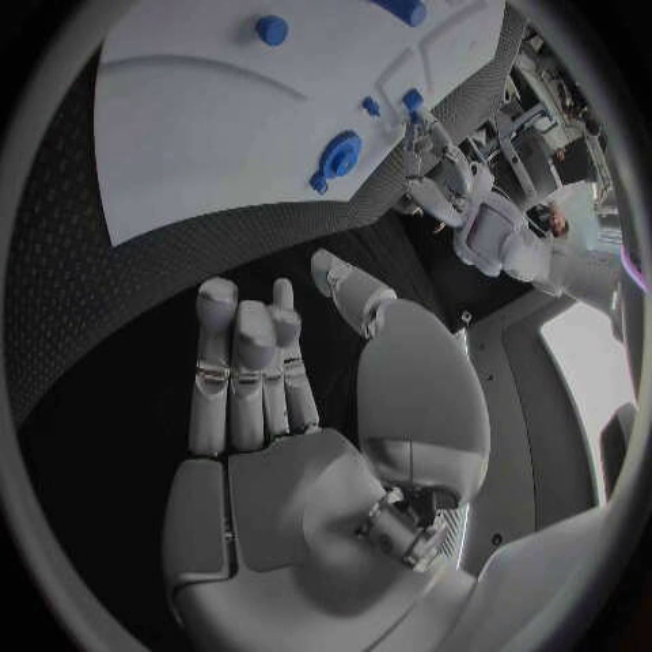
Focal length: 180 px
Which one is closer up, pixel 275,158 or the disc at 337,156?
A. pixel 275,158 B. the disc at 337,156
A
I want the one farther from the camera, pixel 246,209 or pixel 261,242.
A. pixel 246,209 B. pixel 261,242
B
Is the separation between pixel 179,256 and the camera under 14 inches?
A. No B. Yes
B
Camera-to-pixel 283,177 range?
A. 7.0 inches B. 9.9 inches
A
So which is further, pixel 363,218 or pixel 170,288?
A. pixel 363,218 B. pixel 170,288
A
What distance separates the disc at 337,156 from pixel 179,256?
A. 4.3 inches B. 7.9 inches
B
